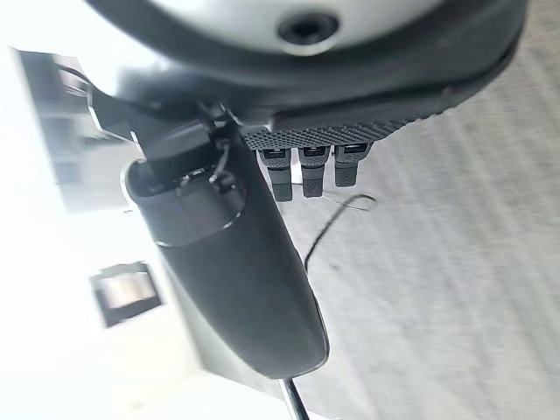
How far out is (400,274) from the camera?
2.546 ft

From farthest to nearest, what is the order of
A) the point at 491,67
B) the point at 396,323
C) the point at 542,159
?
1. the point at 396,323
2. the point at 542,159
3. the point at 491,67

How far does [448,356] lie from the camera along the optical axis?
724mm

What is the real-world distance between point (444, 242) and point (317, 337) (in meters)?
0.701

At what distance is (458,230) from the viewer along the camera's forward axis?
628mm

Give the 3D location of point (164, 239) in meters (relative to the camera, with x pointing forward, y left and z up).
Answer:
(0.061, 0.027, -0.005)

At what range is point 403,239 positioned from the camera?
2.424 ft

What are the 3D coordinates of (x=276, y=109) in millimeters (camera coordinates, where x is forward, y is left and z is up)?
(53, 0, 22)

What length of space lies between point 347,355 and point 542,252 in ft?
2.478

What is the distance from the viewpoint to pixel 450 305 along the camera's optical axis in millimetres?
688

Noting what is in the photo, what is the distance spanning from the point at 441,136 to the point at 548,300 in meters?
0.405

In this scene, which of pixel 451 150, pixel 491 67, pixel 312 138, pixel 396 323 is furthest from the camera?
pixel 396 323

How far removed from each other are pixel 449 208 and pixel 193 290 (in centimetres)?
71.0

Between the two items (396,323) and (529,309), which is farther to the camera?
(396,323)

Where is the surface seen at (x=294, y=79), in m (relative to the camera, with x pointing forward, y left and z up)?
(0.046, -0.003, 0.024)

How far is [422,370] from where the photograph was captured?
0.800 meters

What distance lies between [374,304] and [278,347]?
0.900 m

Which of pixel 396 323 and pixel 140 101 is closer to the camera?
pixel 140 101

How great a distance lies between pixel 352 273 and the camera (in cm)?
92.2

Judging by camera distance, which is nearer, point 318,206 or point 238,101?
point 238,101

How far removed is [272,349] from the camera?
0.254ft

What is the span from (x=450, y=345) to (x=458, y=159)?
49.3cm

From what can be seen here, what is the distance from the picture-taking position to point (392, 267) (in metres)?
0.789
